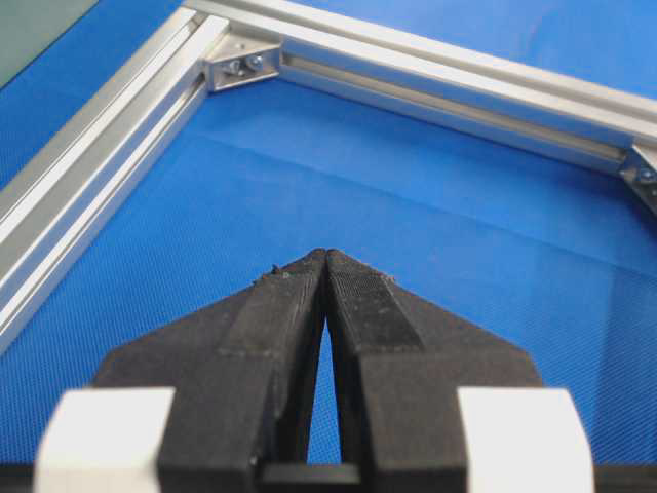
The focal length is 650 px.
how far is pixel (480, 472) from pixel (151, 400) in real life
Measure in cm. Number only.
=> 3.4
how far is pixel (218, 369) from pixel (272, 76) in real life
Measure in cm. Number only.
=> 29.4
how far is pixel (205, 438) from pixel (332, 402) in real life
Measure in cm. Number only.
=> 17.5
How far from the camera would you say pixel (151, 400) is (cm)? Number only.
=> 6.9
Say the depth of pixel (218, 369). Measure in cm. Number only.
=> 7.4
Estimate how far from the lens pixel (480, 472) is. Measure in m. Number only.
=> 0.061
